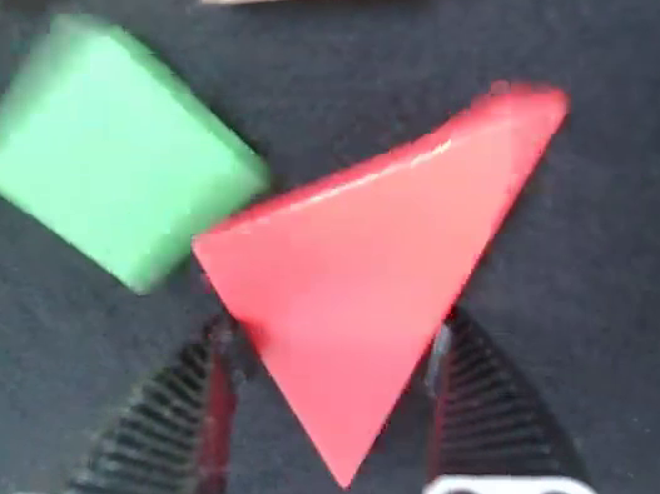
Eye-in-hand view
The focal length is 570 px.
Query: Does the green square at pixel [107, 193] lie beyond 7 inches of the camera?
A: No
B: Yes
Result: A: No
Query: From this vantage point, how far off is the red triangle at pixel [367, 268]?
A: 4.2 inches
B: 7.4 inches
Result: A: 4.2 inches
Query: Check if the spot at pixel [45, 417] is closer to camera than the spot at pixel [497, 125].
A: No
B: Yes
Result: A: No
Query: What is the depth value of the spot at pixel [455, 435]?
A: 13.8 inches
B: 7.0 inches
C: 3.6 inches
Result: C: 3.6 inches
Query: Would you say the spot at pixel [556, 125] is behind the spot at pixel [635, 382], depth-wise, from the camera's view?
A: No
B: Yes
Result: A: No
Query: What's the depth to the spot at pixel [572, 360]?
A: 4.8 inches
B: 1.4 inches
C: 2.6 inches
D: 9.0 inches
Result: A: 4.8 inches
